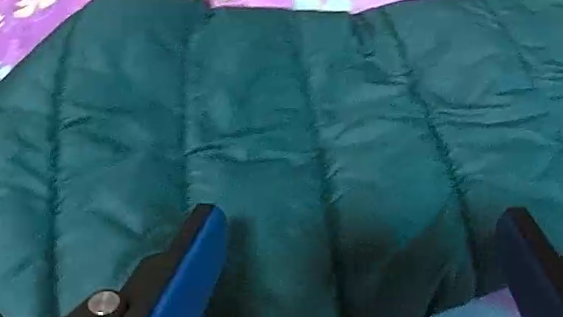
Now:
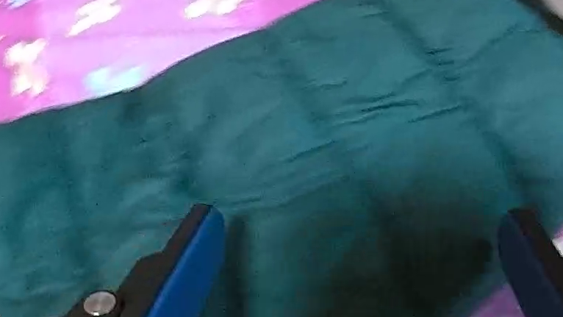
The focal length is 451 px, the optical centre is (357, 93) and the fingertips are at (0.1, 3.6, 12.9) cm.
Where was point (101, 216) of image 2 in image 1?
[332, 105]
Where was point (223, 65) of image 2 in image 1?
[444, 11]
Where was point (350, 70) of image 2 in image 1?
[548, 40]
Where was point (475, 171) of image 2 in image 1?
out of view
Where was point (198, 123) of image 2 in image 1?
[428, 48]
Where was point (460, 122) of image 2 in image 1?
out of view
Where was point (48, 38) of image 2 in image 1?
out of view
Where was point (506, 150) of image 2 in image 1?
out of view
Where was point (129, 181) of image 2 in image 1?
[358, 83]
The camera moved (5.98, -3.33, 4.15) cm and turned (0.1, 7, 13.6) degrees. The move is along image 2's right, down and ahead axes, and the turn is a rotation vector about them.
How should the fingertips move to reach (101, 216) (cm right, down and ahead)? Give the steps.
In image 1: (332, 105)
Lens distortion: too large to triangulate
Estimated depth ≈ 13.6 cm
Right of the camera ≈ -9.0 cm
Down from the camera ≈ 4.3 cm
Offset = (right, down, depth) − fingertips = (-9.0, 4.3, 13.6) − (0.1, 3.6, 12.9) = (-9.1, 0.7, 0.7) cm
If I closed now, would that point be between the fingertips? no
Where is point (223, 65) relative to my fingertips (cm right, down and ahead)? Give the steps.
In image 1: (444, 11)
Lens distortion: small
Corrected for the turn = (444, 11) rotated by (-0.1, -7, -13.6) degrees = (367, 1)
Parallax in x = 367 − 223 = 144 px
Pixels from centre = 367 − 357 = 10 px
Depth = (focal length × move right − pixels from centre × move ahead) ÷ parallax = (451 × 5.98 − 10 × 4.15) ÷ 144 = (2696.98 − 41.5) ÷ 144 = 2655.48 ÷ 144 = 18.4 cm
Right of the camera ≈ -5.7 cm
Down from the camera ≈ -1.2 cm
Offset = (right, down, depth) − fingertips = (-5.7, -1.2, 18.4) − (0.1, 3.6, 12.9) = (-5.8, -4.8, 5.5) cm
If I closed now, would that point be between the fingertips? no
